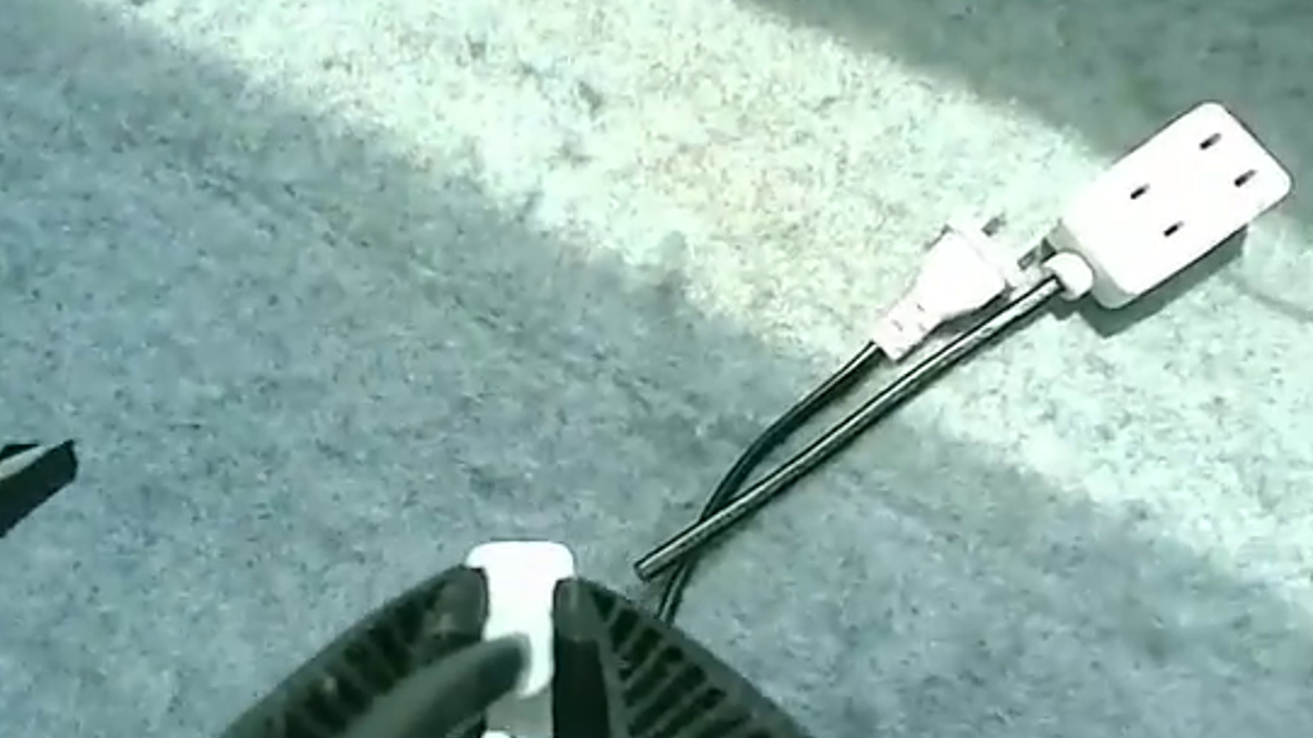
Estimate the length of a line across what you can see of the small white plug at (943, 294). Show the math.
True size: about 3.8 cm
Edge pixels: (885, 353), (993, 245)
Apparent size = sqrt((993 - 885)^2 + (353 - 245)^2) = 153 px
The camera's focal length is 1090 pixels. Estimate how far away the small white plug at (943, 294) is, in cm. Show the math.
Distance from the camera = focal length * true size / apparent size = 1090 * 3.8 / 153 = 27.1 cm
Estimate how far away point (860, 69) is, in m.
0.297
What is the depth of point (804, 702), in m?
0.261
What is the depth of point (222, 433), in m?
0.282
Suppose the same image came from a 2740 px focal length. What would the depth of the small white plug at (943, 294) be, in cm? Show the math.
Distance from the camera = focal length * true size / apparent size = 2740 * 3.8 / 153 = 68.1 cm
